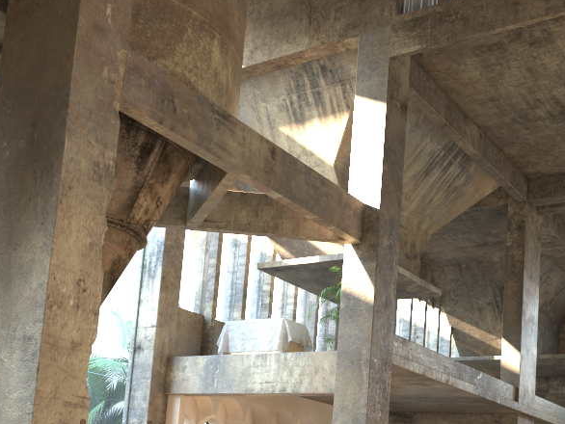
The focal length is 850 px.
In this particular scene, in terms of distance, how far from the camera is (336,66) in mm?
15868

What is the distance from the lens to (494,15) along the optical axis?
45.1 ft

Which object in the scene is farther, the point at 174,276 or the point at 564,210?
the point at 564,210

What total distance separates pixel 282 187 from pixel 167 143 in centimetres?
176

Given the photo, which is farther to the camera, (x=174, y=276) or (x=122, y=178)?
(x=174, y=276)

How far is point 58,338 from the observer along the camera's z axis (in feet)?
23.6

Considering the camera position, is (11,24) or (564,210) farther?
(564,210)

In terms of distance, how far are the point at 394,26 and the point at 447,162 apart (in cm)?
473

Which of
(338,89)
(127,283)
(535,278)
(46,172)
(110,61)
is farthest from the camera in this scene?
(127,283)

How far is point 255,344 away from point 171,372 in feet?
5.55

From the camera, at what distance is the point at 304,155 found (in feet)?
55.0

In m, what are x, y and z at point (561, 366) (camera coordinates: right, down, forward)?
(8.52, 4.68, 25.77)

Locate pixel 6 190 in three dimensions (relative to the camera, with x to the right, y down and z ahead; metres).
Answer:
(-2.55, -0.20, 7.92)

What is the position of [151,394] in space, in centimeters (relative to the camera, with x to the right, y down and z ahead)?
(-243, 335, 1538)

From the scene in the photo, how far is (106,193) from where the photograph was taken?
7.95 m

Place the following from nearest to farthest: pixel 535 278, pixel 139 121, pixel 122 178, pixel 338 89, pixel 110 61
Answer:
pixel 110 61 → pixel 139 121 → pixel 122 178 → pixel 338 89 → pixel 535 278

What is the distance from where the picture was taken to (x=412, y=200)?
61.5ft

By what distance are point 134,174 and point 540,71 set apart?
8.33 metres

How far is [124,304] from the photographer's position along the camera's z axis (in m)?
60.0

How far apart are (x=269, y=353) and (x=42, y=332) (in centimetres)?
866

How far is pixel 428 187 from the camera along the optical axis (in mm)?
18812

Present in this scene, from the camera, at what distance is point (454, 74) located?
16.2 metres

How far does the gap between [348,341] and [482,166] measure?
685 centimetres
